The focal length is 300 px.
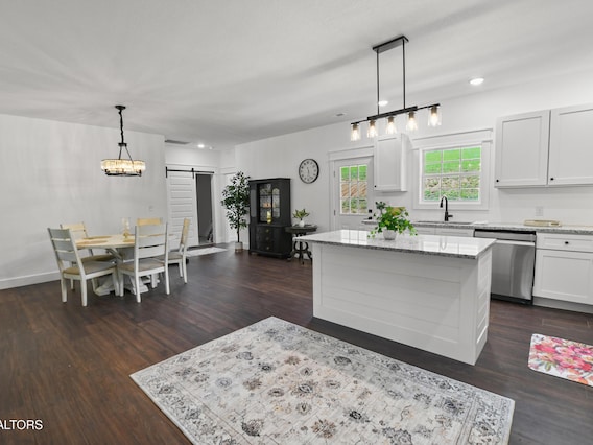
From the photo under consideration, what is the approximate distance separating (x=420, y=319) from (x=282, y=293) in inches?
77.3

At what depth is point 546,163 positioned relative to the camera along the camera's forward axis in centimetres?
362

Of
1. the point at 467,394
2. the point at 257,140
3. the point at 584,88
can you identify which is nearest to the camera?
the point at 467,394

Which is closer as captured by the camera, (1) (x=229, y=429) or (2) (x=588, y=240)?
(1) (x=229, y=429)

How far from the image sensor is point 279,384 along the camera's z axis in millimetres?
2088

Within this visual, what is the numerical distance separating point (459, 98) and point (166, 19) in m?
3.96

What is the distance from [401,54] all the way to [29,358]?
4310mm

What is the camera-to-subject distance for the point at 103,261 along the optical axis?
409 cm

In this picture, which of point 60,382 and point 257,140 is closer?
point 60,382

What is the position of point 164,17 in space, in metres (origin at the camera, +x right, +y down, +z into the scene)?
(-0.98, -1.53, 2.19)

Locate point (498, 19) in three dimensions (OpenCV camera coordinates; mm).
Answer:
(1575, -1588, 2418)

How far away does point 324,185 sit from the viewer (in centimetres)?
606

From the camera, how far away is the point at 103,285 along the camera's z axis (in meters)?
4.14

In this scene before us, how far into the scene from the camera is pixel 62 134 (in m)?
4.91

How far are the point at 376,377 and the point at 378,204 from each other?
1603 mm

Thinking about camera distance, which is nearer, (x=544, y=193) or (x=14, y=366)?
(x=14, y=366)

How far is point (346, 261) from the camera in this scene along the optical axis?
290cm

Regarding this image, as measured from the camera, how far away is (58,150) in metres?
4.90

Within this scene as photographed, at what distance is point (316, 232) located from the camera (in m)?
6.16

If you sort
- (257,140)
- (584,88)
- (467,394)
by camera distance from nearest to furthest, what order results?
(467,394), (584,88), (257,140)

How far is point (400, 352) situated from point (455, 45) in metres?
2.78

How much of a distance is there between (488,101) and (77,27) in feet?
15.4

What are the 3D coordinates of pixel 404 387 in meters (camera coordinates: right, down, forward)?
(0.73, 1.11, 2.06)
